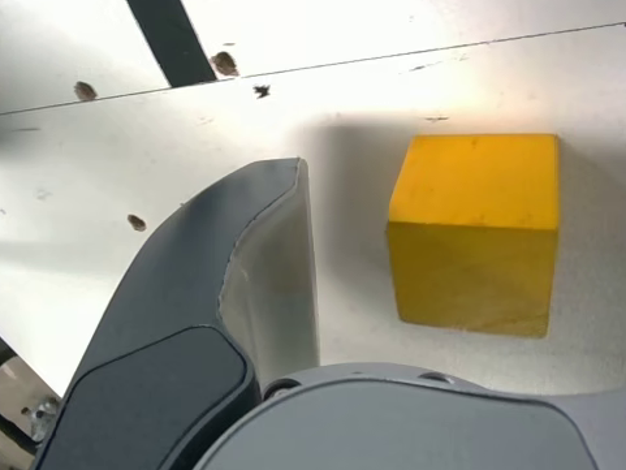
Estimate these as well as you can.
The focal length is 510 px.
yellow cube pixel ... (475, 232)
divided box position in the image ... no divided box visible
